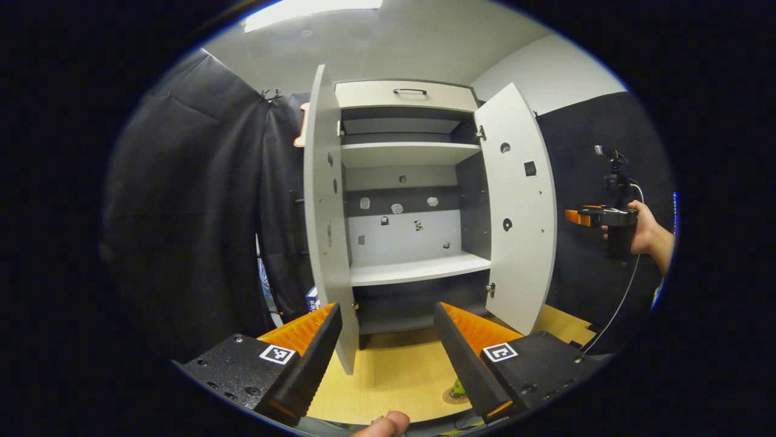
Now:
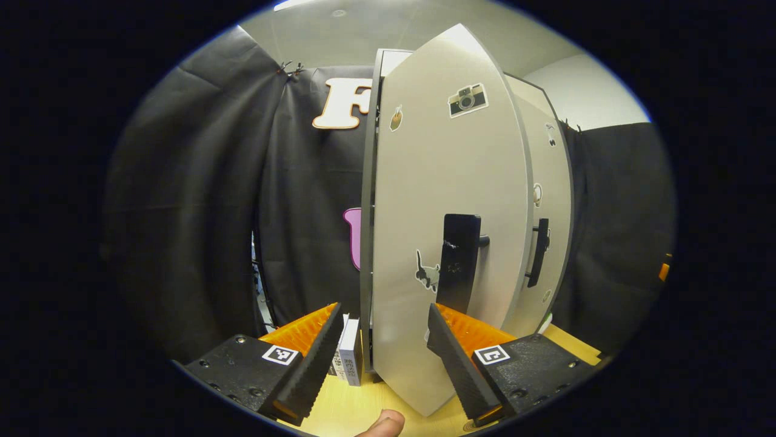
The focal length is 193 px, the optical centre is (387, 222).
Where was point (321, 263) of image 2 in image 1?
hidden
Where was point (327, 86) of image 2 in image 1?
[302, 110]
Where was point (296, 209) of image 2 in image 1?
[289, 211]
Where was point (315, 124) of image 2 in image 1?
[296, 143]
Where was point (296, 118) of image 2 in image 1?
[280, 139]
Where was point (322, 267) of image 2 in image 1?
hidden
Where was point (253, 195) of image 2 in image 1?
[254, 203]
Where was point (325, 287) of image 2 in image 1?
hidden
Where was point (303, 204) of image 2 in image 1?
[293, 206]
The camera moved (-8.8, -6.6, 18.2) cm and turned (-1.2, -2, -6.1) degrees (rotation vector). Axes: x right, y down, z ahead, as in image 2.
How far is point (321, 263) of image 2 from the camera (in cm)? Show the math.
In image 1: hidden, so can't triangulate
Depth ~ 67.9 cm
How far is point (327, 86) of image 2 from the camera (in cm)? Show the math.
In image 1: (302, 110)
Lens distortion: too large to triangulate
Depth ~ 58.3 cm
